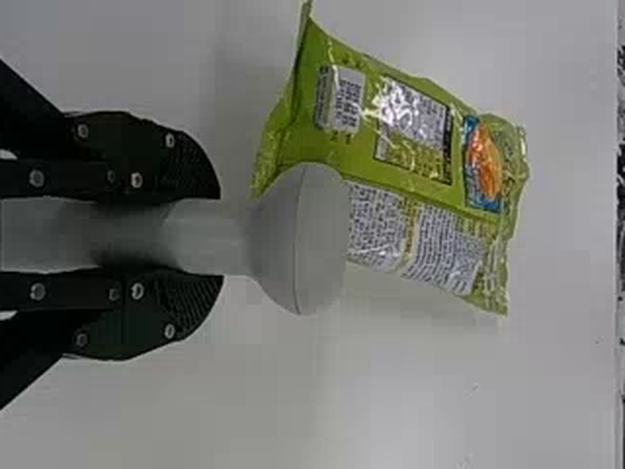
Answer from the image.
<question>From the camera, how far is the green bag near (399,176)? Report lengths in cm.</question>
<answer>26.9 centimeters</answer>
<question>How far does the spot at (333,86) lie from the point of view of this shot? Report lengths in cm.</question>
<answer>25.9 centimeters</answer>
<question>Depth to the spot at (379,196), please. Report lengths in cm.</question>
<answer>26.3 centimeters</answer>
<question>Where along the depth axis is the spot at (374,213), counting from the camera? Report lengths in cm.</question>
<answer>26.3 centimeters</answer>
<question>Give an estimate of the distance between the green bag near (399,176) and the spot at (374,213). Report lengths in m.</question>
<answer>0.030 meters</answer>
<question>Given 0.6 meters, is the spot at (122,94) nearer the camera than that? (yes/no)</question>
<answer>yes</answer>
